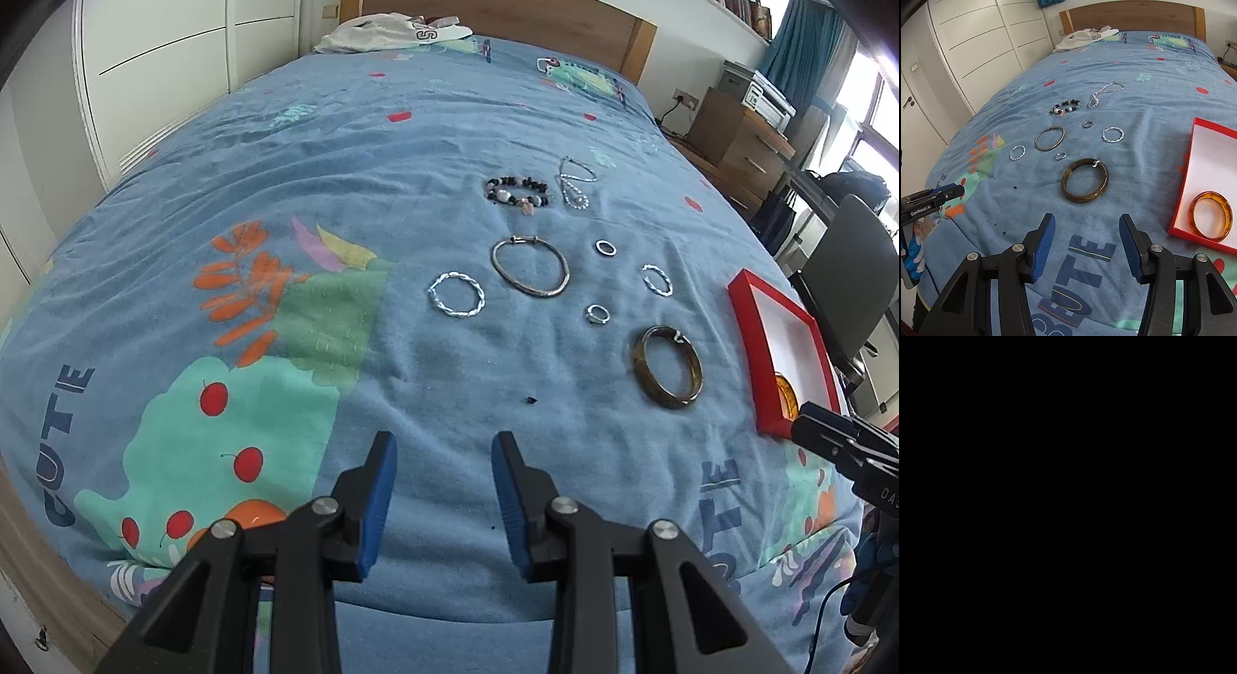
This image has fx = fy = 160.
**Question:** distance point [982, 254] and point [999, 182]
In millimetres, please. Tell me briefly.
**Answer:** Somewhere around 152 mm.

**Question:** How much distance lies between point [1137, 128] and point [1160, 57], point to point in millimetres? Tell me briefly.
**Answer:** About 680 mm, straight-line.

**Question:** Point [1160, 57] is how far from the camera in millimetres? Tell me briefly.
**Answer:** About 571 mm from the camera.

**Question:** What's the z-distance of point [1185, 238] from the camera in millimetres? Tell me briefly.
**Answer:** It's about 135 mm away.

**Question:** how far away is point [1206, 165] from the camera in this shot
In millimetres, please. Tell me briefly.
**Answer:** 186 mm from the camera.

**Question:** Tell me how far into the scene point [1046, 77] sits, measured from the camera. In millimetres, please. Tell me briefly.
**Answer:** Close to 635 mm.

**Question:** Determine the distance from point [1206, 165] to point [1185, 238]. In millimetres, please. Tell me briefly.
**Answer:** Approximately 134 mm.

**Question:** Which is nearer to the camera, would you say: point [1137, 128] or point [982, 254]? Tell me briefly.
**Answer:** Point [982, 254].

